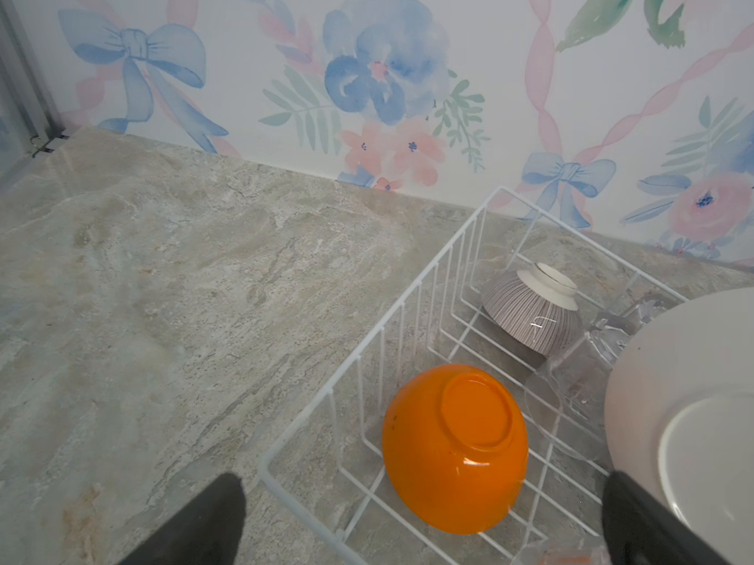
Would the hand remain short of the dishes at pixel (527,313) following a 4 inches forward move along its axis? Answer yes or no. Yes
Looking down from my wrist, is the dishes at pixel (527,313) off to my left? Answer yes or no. No
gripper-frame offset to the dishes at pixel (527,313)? Right: 4.1 inches / down: 3.8 inches / forward: 9.5 inches
